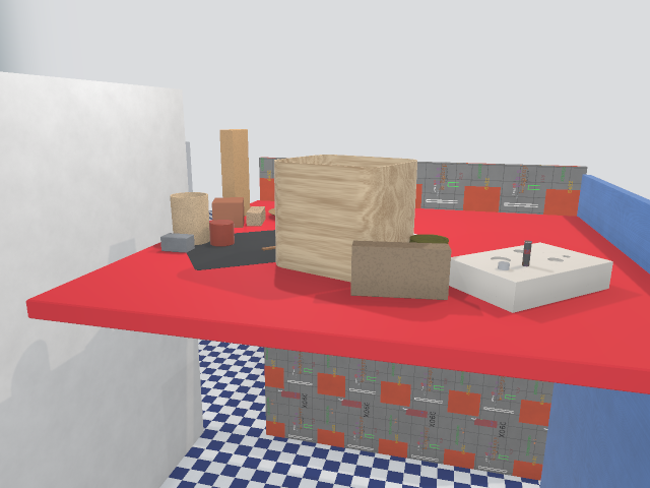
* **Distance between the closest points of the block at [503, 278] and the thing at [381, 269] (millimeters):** 27
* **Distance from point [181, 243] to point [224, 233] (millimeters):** 90
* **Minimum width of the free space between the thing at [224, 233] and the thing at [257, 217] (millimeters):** 148
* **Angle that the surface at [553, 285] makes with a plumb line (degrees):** 0
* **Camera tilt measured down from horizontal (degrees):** 15
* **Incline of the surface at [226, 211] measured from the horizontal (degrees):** 90
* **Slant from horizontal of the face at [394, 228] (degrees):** 90
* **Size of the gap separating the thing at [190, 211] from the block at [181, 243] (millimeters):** 19
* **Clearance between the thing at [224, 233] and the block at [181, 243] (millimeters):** 38
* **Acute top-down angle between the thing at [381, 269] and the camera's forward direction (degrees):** 83
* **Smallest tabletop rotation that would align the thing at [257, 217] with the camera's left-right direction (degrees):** 89
